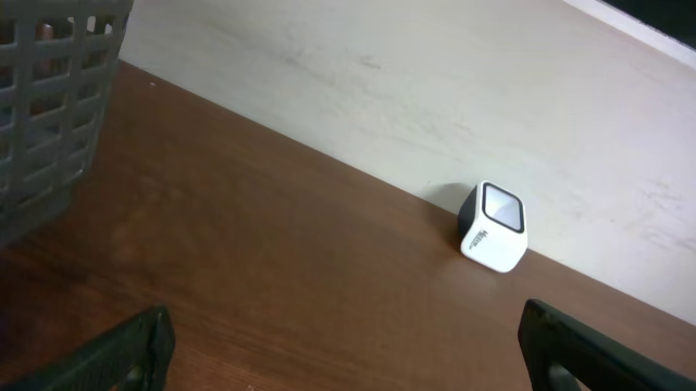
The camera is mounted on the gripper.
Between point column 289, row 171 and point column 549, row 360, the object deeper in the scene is point column 289, row 171.
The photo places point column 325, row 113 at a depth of 60.9cm.
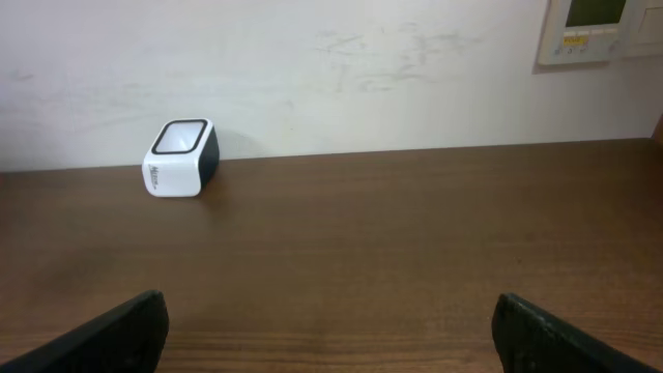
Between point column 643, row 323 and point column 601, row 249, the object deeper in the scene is point column 601, row 249.
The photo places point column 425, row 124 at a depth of 61.2cm.
